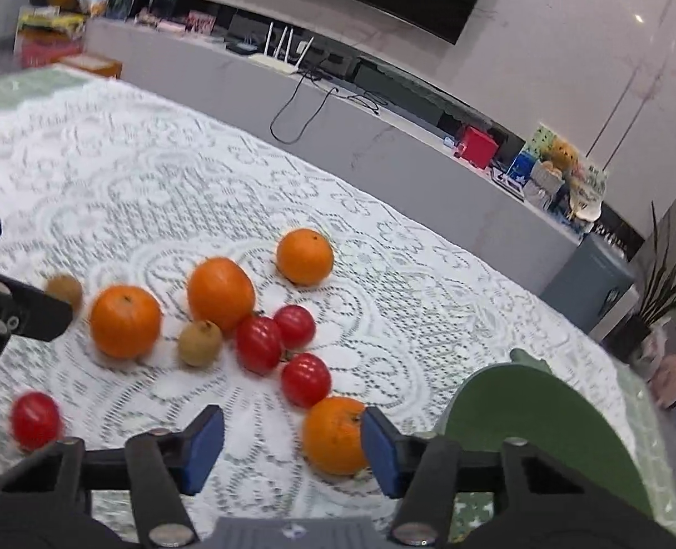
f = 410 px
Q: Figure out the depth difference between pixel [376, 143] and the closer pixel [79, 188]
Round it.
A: approx. 1.2 m
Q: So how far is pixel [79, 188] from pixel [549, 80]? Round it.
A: approx. 1.7 m
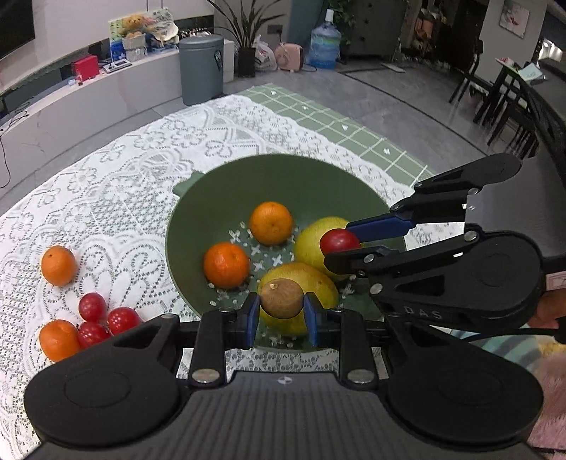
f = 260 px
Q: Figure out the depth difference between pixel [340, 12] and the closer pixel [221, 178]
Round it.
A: approx. 1.5 m
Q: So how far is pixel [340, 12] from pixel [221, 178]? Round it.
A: approx. 2.5 m
